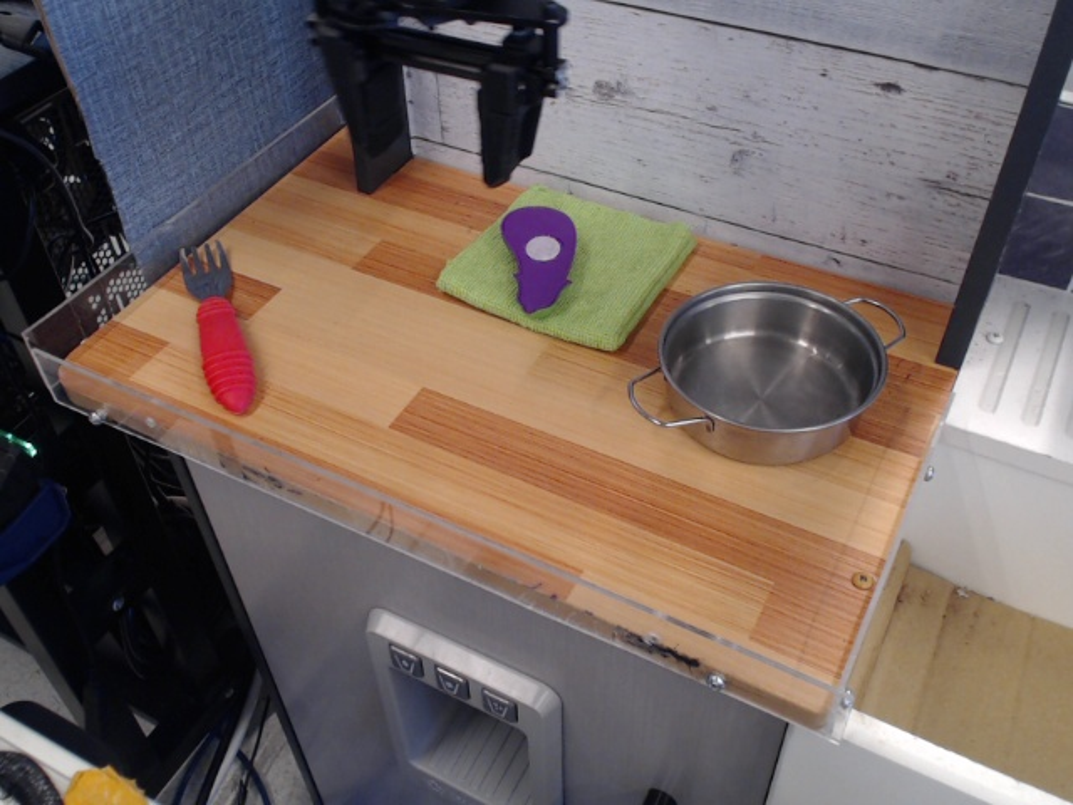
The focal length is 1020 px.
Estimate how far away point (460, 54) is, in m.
0.362
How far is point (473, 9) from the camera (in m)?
0.346
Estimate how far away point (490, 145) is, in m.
0.372
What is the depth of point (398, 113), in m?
0.413
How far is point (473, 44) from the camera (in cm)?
36.7
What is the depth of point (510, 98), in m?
0.354
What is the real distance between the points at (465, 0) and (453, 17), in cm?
1.0
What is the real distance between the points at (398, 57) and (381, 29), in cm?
1.3
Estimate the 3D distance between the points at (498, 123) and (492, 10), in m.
0.038
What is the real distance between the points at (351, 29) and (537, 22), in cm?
7.6
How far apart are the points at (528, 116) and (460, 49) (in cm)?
3.7
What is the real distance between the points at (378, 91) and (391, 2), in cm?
4.7
